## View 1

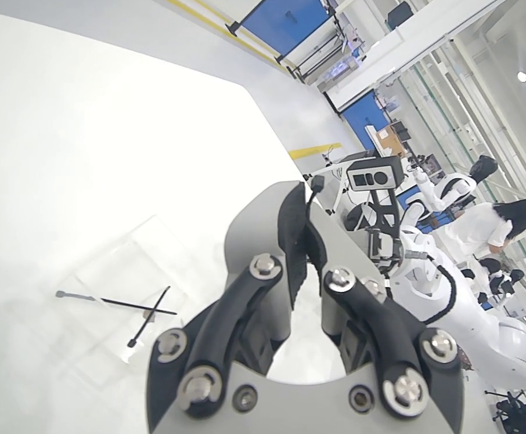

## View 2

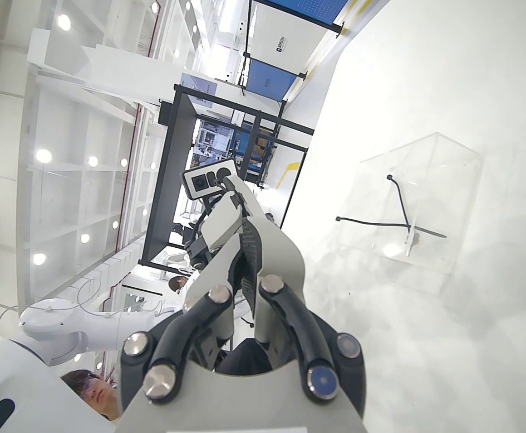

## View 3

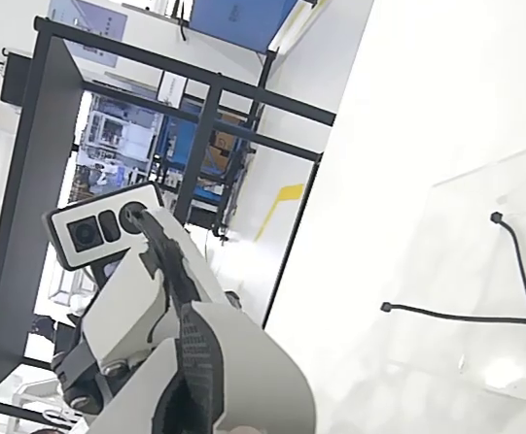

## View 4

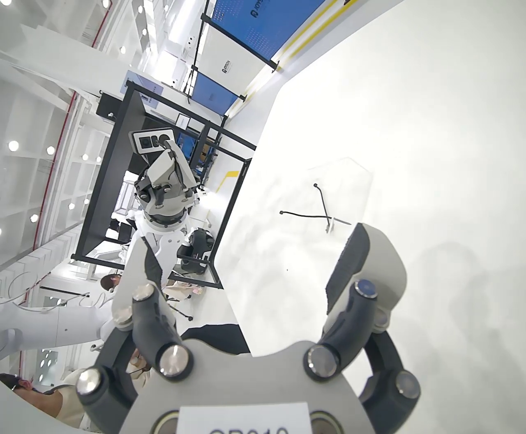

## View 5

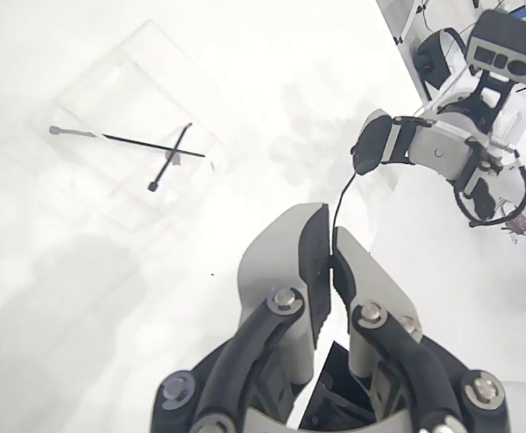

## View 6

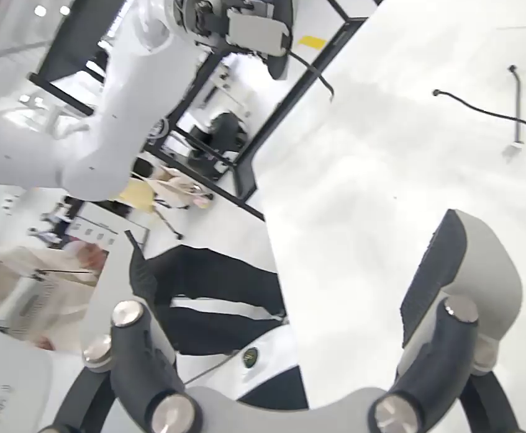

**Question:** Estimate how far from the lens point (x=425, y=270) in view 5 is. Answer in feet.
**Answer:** 6.5 ft

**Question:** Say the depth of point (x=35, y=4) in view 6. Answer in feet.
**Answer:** 10.6 ft

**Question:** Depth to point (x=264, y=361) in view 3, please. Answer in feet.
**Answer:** 0.3 ft

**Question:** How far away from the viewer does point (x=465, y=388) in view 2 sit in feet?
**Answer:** 0.4 ft

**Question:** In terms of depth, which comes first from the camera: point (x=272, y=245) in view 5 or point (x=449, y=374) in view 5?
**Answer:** Point (x=449, y=374) in view 5

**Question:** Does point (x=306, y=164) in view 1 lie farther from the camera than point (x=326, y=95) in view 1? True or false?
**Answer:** False

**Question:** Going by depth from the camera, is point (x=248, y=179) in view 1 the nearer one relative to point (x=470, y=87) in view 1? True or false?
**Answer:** True

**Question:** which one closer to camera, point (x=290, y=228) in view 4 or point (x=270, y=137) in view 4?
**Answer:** Point (x=290, y=228) in view 4

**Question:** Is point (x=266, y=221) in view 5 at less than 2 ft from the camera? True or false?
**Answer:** True

